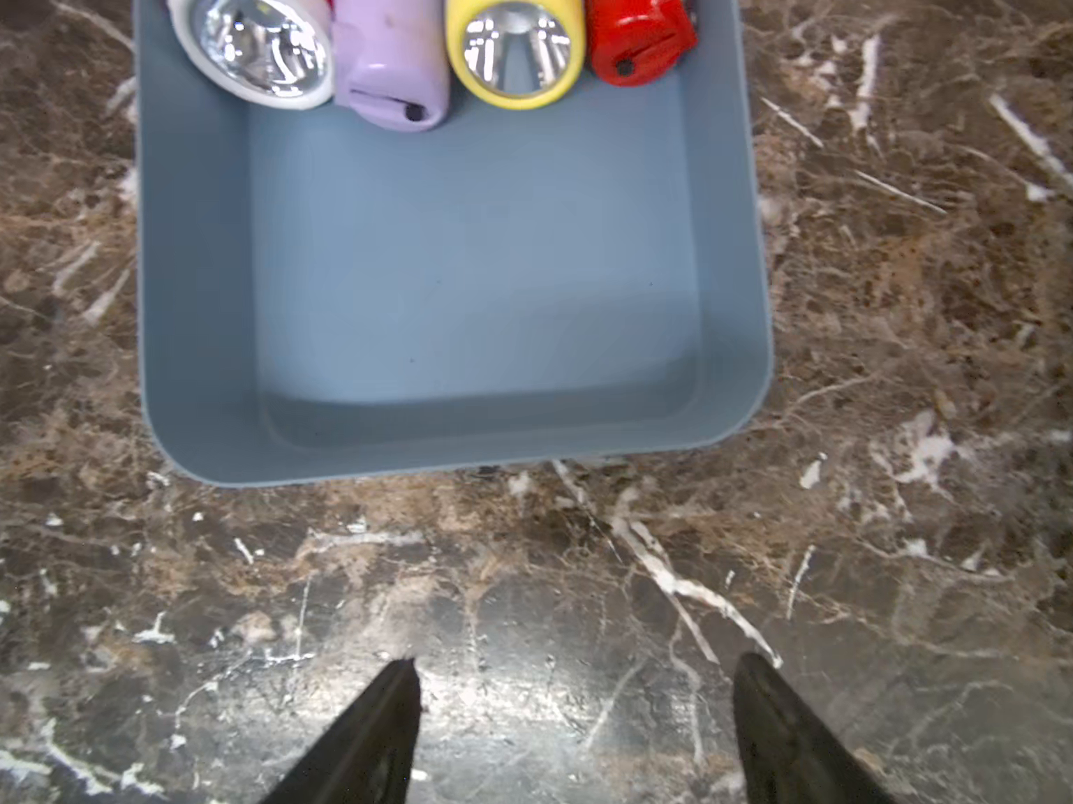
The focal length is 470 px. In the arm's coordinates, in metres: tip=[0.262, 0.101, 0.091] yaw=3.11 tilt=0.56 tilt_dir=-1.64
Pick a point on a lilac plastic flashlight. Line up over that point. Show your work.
Lilac plastic flashlight: at (392, 71)
Spot straight below the gripper: (572, 582)
Gap right in the picture ≈ -0.058 m
Gap up in the picture ≈ 0.155 m
Picture right, in the arm's axes = (cos(yaw), sin(yaw)) = (cos(3.11), sin(3.11)) = (-1.000, 0.032)
Picture up, in the arm's axes = (-sin(yaw), cos(yaw)) = (-0.032, -1.000)
Move = gap right · picture right + gap up · picture up = -0.058 · (-1.000, 0.032) + 0.155 · (-0.032, -1.000) = (0.053, -0.157) m
Goal = tip + move = (0.262, 0.101) + (0.053, -0.157) = (0.315, -0.056) m
Length of the move = √(0.053² + (-0.157)²) = 0.166 m
Lined up before the move (within 0.02 m)? 0.166 ≥ 0.02, so no
